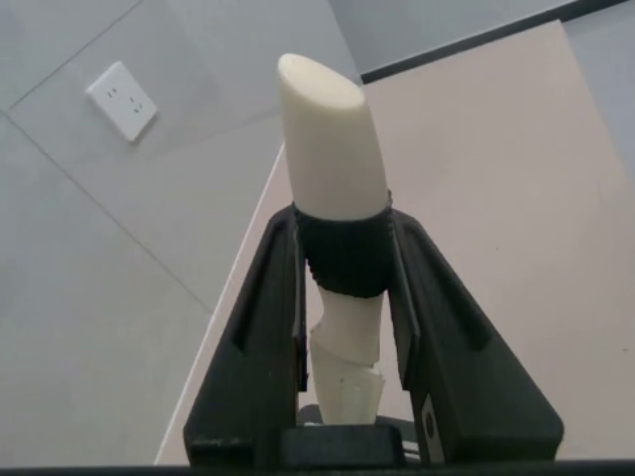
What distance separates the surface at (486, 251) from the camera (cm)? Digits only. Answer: 53.0
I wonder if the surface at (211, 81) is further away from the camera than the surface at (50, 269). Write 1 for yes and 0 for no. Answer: 1
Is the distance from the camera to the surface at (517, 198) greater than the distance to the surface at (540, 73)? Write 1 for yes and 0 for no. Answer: 0
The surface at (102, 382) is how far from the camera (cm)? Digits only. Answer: 49.0
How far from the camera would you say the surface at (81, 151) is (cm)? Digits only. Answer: 50.6
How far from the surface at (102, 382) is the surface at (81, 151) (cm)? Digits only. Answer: 27.5
